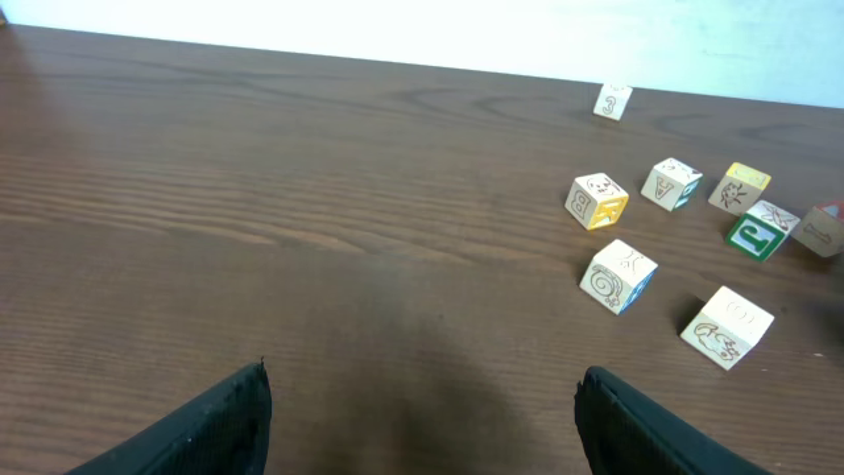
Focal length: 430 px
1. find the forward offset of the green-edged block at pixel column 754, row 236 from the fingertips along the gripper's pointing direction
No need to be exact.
22 centimeters ahead.
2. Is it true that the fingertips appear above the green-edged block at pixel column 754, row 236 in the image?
No.
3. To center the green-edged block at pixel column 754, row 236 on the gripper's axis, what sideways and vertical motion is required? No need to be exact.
Shift 25 centimeters to the right and 7 centimeters down.
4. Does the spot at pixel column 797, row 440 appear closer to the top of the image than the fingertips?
No.
